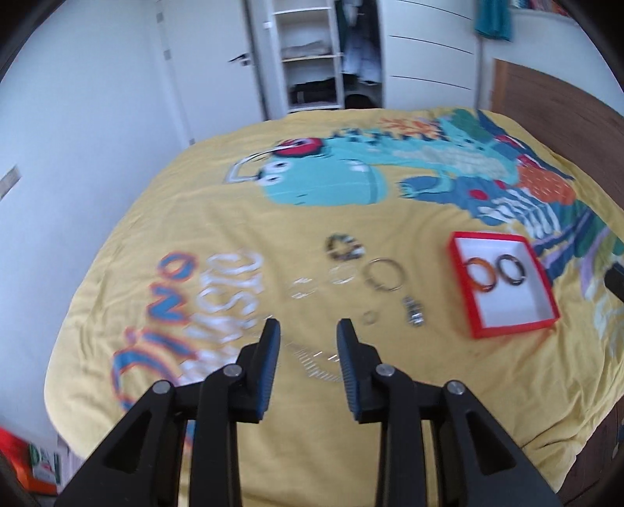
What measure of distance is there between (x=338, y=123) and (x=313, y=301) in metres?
0.87

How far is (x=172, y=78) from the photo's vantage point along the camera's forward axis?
1438 millimetres

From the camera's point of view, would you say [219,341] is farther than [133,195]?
No

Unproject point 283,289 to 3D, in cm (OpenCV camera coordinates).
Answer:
(-4.2, 4.5, 40.0)

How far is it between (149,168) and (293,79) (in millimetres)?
1367

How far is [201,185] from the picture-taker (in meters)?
0.69

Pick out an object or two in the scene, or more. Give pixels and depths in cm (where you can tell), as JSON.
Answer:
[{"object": "thin metal bangle", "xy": [384, 275]}, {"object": "fine chain", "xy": [316, 360]}, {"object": "black-and-white beaded bracelet", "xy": [345, 247]}, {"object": "small ring", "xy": [369, 318]}, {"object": "bed", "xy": [242, 218], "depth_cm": 53.4}, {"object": "dark bangle", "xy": [511, 269]}]

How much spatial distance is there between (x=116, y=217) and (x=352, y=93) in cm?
206.7

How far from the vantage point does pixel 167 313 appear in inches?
14.76

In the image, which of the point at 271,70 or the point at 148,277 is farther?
the point at 271,70

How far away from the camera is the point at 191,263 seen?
17.89 inches

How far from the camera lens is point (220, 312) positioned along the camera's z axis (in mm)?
370

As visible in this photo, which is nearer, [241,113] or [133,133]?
[133,133]

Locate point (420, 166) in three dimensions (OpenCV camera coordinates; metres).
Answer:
(0.334, -0.287, 0.618)

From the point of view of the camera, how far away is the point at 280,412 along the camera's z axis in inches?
10.33

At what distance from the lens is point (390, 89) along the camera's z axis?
1.18 metres

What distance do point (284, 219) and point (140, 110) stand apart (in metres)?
1.92

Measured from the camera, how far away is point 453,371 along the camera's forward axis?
26.9 cm
